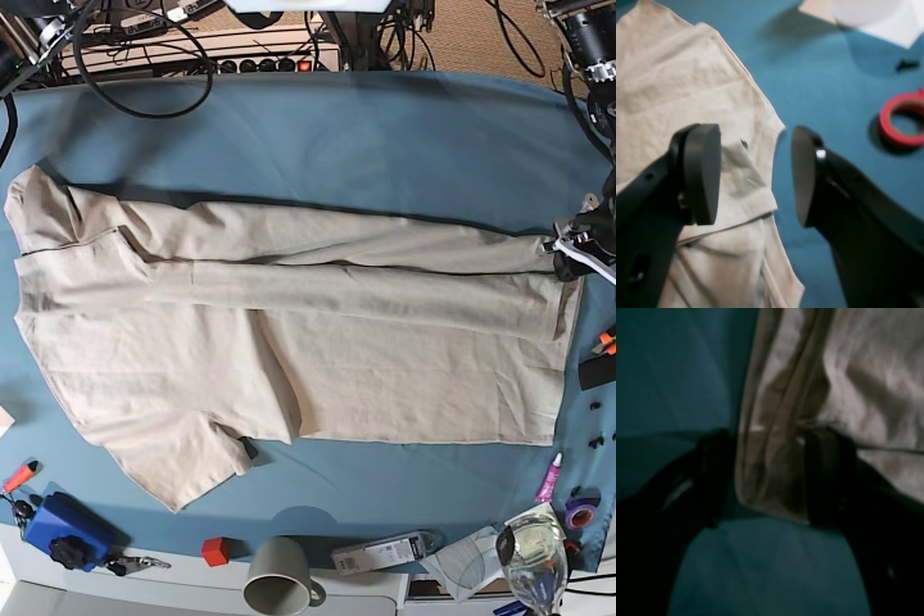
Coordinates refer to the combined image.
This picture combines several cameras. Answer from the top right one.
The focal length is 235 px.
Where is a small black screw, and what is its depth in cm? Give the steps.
Location: (907, 64)
Endpoints: (896, 67), (918, 61)
Size in the image = √((918 − 896)² + (67 − 61)²) = 23 px
Physical size ≈ 2.2 cm
Depth = focal length × physical size / size in the image = 235 × 2.2 / 23 = 22.5 cm
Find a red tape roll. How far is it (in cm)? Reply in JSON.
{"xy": [911, 119], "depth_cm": 21.8}
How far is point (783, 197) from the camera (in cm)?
22.3
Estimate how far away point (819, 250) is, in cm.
20.1
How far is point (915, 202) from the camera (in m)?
0.196
